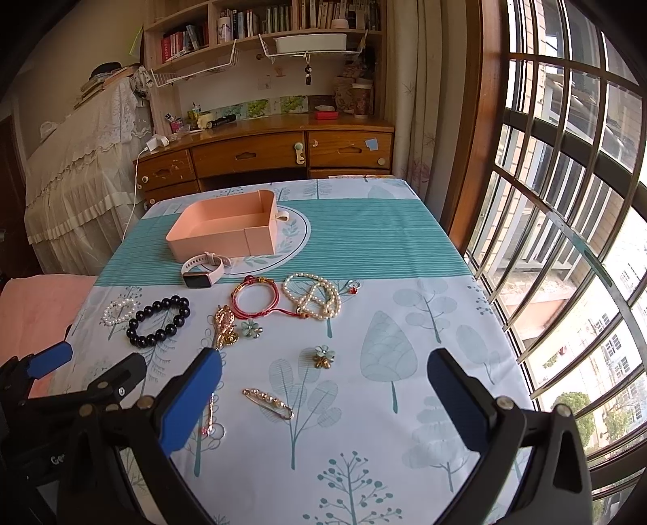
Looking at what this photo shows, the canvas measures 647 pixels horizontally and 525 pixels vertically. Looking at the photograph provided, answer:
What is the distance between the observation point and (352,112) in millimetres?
1019

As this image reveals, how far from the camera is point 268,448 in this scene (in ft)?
0.57

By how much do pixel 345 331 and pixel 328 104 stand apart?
4.474 feet

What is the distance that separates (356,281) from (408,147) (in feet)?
2.62

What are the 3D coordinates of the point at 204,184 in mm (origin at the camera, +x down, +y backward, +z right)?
(-429, -973, -549)

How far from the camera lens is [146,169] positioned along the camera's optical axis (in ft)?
2.78

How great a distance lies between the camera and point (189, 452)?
16.3 cm

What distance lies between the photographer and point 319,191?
0.51 metres

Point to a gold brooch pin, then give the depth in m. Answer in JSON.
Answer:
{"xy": [269, 403], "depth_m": 0.206}

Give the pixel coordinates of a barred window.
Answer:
[566, 202]

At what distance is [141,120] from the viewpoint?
0.84 meters

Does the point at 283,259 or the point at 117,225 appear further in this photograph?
the point at 117,225

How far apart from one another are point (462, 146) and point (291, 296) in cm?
72.5

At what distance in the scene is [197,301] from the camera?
29.7cm

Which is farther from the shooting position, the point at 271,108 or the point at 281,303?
the point at 271,108

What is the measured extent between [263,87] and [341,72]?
45.1 centimetres

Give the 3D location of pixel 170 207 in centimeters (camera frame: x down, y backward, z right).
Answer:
(-17.6, -51.1, -38.2)

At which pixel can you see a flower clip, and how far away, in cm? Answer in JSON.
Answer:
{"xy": [322, 355], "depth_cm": 23.4}

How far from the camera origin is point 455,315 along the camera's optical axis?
0.884 feet

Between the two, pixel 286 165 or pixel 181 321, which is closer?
pixel 181 321
